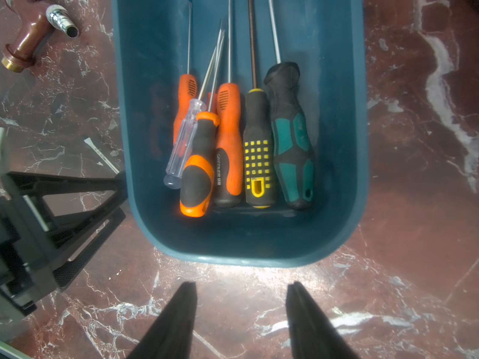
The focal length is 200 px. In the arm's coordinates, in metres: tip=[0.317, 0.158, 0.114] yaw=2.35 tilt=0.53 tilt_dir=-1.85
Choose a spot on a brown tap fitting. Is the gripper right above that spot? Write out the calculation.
Brown tap fitting: at (44, 16)
Spot straight below the gripper: (256, 261)
Offset right in the picture ≈ -0.271 m
Offset up in the picture ≈ 0.228 m
Picture right, in the arm's axes = (cos(yaw), sin(yaw)) = (cos(2.35), sin(2.35)) = (-0.703, 0.711)
Picture up, in the arm's axes = (-sin(yaw), cos(yaw)) = (-0.711, -0.703)
Move = offset right × picture right + offset up × picture up = -0.271 × (-0.703, 0.711) + 0.228 × (-0.711, -0.703) = (0.028, -0.353) m
Goal = tip + move = (0.317, 0.158) + (0.028, -0.353) = (0.345, -0.195) m
Length of the move = √(0.028² + (-0.353)²) = 0.354 m
Lined up (within 0.02 m)? 0.354 ≥ 0.02, so no
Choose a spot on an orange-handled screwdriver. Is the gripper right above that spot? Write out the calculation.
Orange-handled screwdriver: at (230, 145)
Spot straight below the gripper: (256, 261)
Offset right in the picture ≈ -0.031 m
Offset up in the picture ≈ 0.075 m
Picture right, in the arm's axes = (cos(yaw), sin(yaw)) = (cos(2.35), sin(2.35)) = (-0.703, 0.711)
Picture up, in the arm's axes = (-sin(yaw), cos(yaw)) = (-0.711, -0.703)
Move = offset right × picture right + offset up × picture up = -0.031 × (-0.703, 0.711) + 0.075 × (-0.711, -0.703) = (-0.032, -0.075) m
Goal = tip + move = (0.317, 0.158) + (-0.032, -0.075) = (0.285, 0.083) m
Length of the move = √((-0.032)² + (-0.075)²) = 0.082 m
Lined up (within 0.02 m)? 0.082 ≥ 0.02, so no
